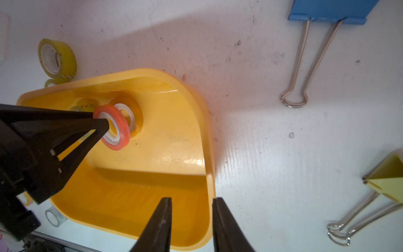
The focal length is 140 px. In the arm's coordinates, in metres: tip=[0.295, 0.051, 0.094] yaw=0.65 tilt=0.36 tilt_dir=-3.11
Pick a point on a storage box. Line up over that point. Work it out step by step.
Storage box: pixel (152, 165)
Spot straight below the gripper: (204, 185)
Error right in the picture: about -0.095 m
Error up in the picture: about -0.034 m, after correcting for the viewing angle (in raw pixels, the point is above the landing spot)
Picture right, in the arm's axes = (cos(yaw), sin(yaw)) = (cos(0.65), sin(0.65)) = (0.796, 0.605)
Picture up, in the arm's axes = (-sin(yaw), cos(yaw)) = (-0.605, 0.796)
Move = error right * picture right + error up * picture up = -0.095 * (0.796, 0.605) + (-0.034) * (-0.605, 0.796) = (-0.055, -0.085) m
Target = tip + move = (0.295, 0.051) + (-0.055, -0.085) = (0.240, -0.034) m
Distance to move = sqrt((-0.055)^2 + (-0.085)^2) = 0.101 m
Lined up to begin with (within 0.02 m)? 0.101 >= 0.02, so no
